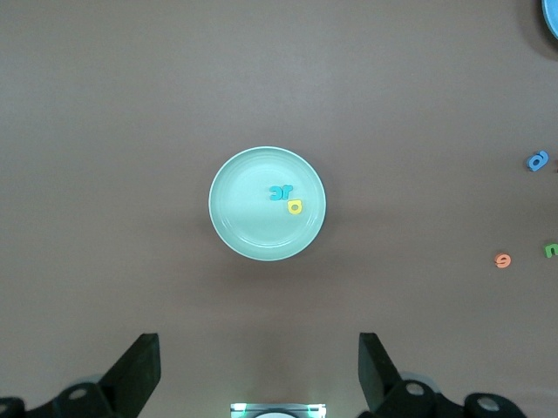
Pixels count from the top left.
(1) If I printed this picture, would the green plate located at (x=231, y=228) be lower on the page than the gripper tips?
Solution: No.
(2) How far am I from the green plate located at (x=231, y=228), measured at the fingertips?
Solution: About 44.2cm from the green plate located at (x=231, y=228).
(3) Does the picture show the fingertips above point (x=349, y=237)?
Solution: No.
